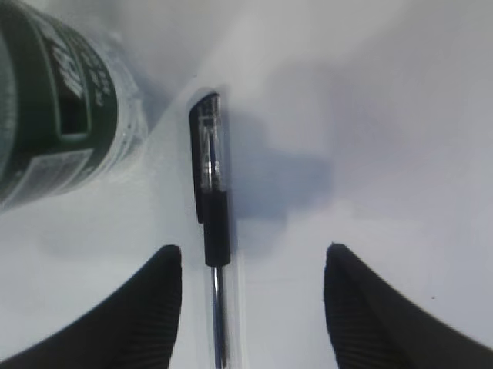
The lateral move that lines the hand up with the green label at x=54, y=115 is 4 centimeters to the left.
